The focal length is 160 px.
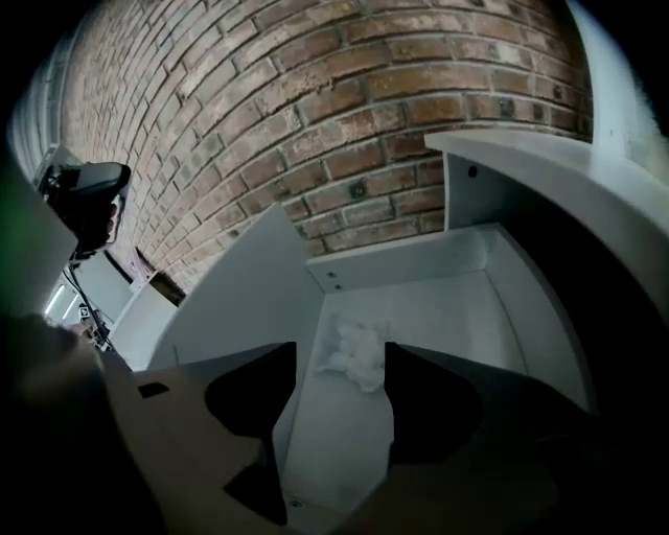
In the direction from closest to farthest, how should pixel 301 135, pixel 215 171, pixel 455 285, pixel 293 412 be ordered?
1. pixel 293 412
2. pixel 455 285
3. pixel 301 135
4. pixel 215 171

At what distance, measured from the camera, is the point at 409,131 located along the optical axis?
212 millimetres

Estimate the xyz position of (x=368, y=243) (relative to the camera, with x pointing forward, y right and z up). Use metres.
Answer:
(0.397, 0.085, 0.059)

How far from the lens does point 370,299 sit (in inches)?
9.96

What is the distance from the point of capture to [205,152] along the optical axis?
26.5cm

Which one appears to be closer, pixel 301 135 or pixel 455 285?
pixel 455 285

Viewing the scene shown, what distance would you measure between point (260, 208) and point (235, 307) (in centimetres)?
31.1

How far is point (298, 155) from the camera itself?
270mm

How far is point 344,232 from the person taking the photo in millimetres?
384

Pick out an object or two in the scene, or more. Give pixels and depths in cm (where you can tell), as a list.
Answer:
- brick wall [313, 126]: 23.1 cm
- white cabinet [544, 158]
- drawer [408, 266]: 22.0 cm

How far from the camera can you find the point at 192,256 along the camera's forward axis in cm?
55.5

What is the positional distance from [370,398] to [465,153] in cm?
26.0

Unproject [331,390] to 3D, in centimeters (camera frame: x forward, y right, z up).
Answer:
(17.9, -0.5, -16.4)

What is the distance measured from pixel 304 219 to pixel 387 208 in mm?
195

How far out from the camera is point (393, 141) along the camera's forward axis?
0.755 feet

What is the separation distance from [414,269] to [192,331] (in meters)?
0.267

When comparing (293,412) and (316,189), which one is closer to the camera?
(293,412)

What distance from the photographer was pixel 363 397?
0.160 meters
